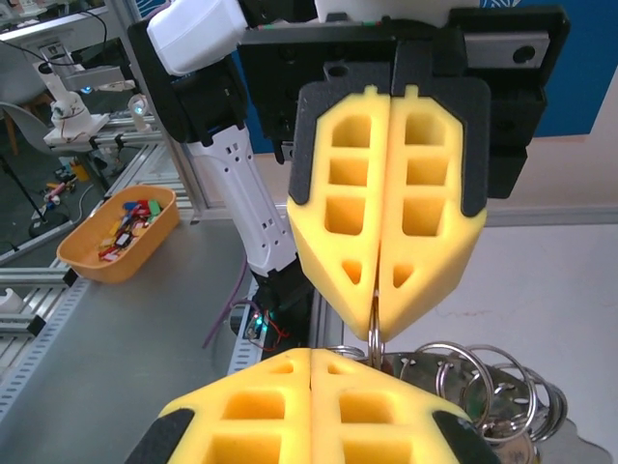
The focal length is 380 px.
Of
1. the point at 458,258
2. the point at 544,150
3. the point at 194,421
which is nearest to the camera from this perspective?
the point at 194,421

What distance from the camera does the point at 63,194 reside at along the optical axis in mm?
2528

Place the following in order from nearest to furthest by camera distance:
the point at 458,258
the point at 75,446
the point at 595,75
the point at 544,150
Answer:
the point at 458,258 < the point at 75,446 < the point at 595,75 < the point at 544,150

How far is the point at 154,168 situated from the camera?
105.4cm

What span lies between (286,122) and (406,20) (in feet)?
0.178

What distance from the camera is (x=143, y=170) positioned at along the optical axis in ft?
3.472

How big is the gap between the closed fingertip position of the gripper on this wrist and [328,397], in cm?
2.6

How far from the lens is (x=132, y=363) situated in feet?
1.987

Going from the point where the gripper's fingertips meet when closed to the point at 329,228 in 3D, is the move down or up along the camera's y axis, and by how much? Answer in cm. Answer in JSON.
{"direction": "up", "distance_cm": 3.5}

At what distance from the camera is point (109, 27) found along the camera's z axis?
0.749 m

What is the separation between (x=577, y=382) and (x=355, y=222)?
1.852ft

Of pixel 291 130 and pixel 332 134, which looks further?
pixel 291 130

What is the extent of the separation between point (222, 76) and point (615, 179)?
2.595ft

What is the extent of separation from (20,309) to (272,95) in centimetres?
82.2

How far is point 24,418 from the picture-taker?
562 mm

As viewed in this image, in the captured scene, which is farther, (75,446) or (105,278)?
(105,278)

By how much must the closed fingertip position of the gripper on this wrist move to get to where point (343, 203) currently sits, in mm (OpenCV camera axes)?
(8, -41, 6)

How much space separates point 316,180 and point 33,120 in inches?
64.64

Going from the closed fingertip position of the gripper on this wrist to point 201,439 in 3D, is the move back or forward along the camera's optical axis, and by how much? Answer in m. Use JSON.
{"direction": "back", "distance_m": 0.037}

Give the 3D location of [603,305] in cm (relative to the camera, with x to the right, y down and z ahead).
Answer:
(45.4, 11.3, 57.6)

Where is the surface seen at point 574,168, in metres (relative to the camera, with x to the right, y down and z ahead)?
(0.528, -0.125, 0.743)

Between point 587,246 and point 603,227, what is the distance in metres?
0.064

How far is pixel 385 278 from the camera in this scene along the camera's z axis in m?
0.091

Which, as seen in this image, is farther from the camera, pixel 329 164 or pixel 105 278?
pixel 105 278

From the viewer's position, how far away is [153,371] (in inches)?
23.26

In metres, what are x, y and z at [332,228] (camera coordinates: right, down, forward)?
(0.007, -0.001, 0.107)

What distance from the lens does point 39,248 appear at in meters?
2.114
